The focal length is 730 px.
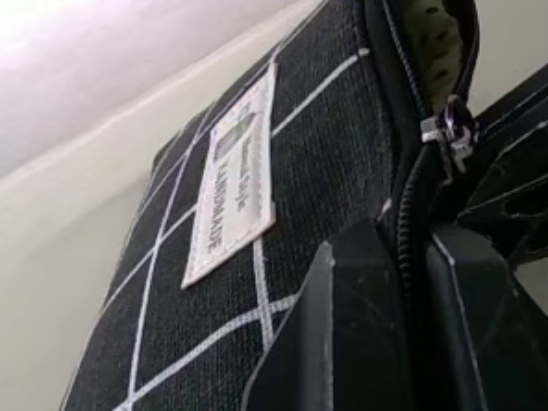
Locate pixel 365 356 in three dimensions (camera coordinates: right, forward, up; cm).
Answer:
(0.8, 6.4, -1.4)

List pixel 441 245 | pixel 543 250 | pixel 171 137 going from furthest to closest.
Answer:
pixel 171 137 > pixel 543 250 > pixel 441 245

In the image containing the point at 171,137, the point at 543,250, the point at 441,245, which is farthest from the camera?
the point at 171,137

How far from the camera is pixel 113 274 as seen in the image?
204 millimetres

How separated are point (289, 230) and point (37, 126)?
18.9cm

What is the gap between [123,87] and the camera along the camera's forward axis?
0.299 m

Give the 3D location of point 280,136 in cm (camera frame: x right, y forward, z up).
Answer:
(0.2, 14.6, 1.4)

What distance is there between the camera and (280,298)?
0.115m

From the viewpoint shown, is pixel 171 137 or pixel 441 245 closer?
pixel 441 245

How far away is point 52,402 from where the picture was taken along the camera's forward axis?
0.168 m

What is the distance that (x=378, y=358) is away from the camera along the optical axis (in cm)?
6.4

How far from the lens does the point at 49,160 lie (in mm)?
264

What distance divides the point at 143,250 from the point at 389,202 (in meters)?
0.084

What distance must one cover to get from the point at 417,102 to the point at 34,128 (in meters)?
0.202

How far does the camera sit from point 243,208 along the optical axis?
143 millimetres

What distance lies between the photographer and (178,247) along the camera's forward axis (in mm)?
157

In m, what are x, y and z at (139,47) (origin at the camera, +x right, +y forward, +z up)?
(-0.058, 0.329, 0.070)

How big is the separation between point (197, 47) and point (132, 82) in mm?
34

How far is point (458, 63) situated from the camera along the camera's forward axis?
137 millimetres

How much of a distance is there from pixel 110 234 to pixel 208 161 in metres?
0.062

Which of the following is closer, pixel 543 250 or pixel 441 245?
pixel 441 245
